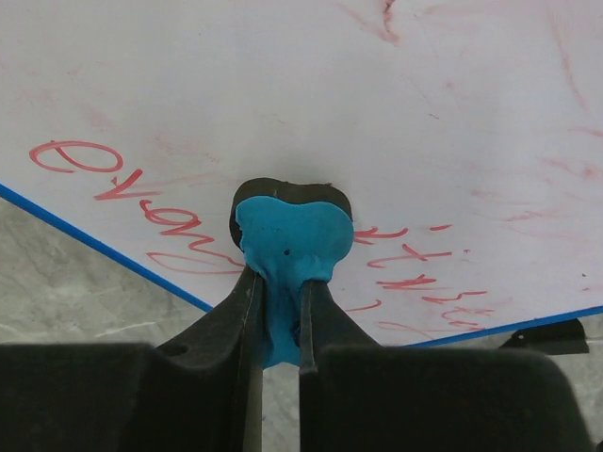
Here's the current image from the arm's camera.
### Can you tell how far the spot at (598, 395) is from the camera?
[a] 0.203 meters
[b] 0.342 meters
b

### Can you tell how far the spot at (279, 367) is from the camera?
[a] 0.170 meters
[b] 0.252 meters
b

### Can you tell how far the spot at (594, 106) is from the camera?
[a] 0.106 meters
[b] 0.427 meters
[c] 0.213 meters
a

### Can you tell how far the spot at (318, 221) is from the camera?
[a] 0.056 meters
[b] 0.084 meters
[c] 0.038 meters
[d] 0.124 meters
d

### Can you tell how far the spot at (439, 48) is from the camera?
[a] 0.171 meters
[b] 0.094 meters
b

